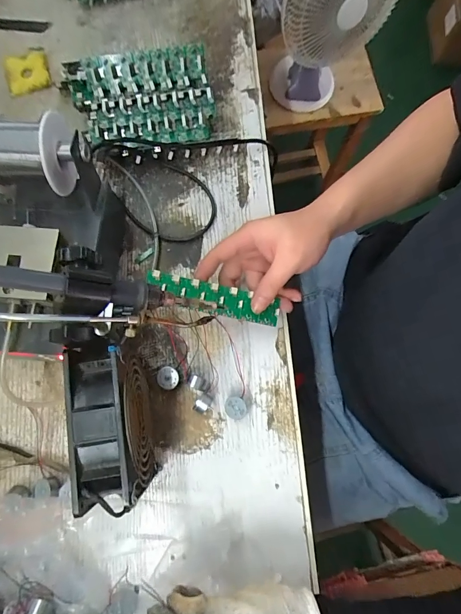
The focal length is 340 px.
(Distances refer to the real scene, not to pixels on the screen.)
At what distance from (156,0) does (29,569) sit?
2.270ft

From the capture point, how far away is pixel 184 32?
1.610 feet

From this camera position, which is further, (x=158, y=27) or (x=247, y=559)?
(x=158, y=27)

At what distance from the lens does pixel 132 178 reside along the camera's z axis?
16.49 inches

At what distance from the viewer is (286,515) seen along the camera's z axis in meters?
0.326

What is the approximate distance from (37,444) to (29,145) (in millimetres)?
285

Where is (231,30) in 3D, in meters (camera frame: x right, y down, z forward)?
(0.000, -0.366, 0.483)

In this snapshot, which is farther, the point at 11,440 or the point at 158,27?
the point at 158,27

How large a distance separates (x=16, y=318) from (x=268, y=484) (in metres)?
0.276

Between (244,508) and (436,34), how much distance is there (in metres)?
1.554

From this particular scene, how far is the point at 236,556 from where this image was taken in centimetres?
30.9

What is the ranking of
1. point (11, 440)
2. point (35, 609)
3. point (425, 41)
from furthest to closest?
point (425, 41)
point (11, 440)
point (35, 609)

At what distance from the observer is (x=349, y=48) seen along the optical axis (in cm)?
69.9

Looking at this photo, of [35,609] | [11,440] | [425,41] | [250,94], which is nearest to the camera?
[35,609]

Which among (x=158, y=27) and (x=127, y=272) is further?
(x=158, y=27)

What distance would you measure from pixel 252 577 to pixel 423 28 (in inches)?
67.18

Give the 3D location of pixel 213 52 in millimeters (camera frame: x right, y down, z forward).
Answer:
(-24, -332, 473)

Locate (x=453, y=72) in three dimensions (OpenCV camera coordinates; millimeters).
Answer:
(772, -810, 1295)

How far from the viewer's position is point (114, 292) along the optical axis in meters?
0.242

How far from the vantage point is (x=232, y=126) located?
1.462ft

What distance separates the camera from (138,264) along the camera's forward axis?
1.293 feet

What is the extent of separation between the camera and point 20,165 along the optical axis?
0.956ft

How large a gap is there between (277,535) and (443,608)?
0.141 meters
